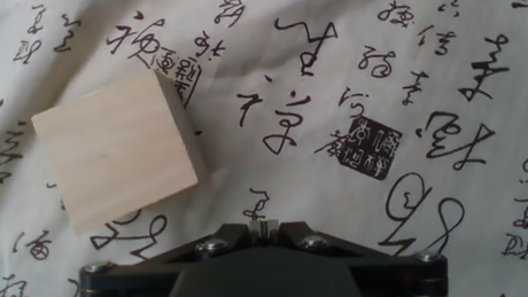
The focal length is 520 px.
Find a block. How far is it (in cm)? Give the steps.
Location: (115, 137)
Opposite edges: (97, 91), (143, 205)
Span in the image = √((143 − 97)² + (205 − 91)²) = 123 px
Real span ≈ 5.7 cm
Distance from the camera = focal length × real span ÷ span in the image = 520 × 5.7 ÷ 123 = 24.1 cm
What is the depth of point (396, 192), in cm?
29.3
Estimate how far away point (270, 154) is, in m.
0.293
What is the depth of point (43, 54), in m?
0.292
